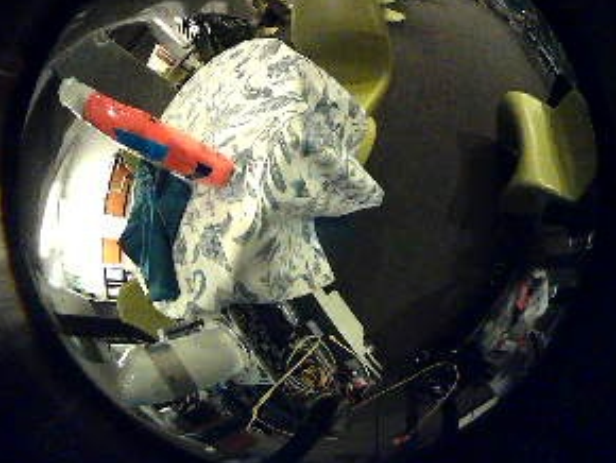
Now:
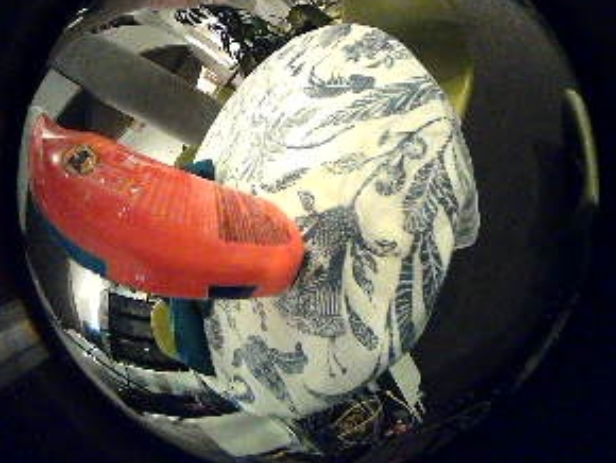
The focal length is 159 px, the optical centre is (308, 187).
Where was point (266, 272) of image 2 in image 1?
[216, 166]
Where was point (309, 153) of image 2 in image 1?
[238, 128]
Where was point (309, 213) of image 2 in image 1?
[235, 153]
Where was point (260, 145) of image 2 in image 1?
[213, 124]
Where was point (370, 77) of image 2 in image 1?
[271, 90]
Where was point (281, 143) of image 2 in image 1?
[225, 123]
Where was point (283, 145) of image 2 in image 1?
[226, 124]
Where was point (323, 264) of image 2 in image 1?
[239, 170]
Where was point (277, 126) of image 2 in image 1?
[223, 113]
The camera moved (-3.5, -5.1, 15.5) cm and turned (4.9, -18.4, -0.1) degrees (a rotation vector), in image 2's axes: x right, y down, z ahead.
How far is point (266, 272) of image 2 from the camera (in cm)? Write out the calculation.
Same point in image 1: (216, 166)
Lens distortion: too large to triangulate
Depth ≈ 7.0 cm
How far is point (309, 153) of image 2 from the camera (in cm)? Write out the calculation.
Same point in image 1: (238, 128)
Lens distortion: too large to triangulate
Depth ≈ 13.6 cm
